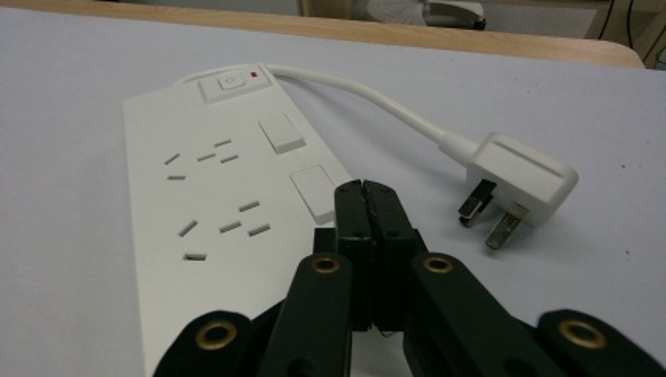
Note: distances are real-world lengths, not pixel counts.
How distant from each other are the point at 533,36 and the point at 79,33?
43.3 cm

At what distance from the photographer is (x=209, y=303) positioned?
10.3 centimetres

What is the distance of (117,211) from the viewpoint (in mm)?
165

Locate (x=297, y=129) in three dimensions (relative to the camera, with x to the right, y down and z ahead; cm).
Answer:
(-1.6, -2.8, 16.1)

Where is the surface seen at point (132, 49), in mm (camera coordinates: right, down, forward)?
(-174, -121, 296)

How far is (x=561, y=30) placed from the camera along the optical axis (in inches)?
60.59

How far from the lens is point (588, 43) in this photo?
11.82 inches

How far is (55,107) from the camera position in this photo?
0.236 meters

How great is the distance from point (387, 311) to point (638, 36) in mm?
1411

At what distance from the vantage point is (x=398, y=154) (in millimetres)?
183

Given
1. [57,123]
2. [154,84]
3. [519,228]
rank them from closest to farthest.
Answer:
[519,228]
[57,123]
[154,84]

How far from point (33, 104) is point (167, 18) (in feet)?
0.627

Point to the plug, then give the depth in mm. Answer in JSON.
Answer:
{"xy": [519, 179], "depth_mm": 124}

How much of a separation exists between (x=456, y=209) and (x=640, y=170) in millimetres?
96

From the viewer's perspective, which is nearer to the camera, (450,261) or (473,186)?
(450,261)

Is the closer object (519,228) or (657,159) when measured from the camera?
(519,228)

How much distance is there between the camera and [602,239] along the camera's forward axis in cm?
14.0

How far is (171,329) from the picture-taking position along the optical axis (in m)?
0.099
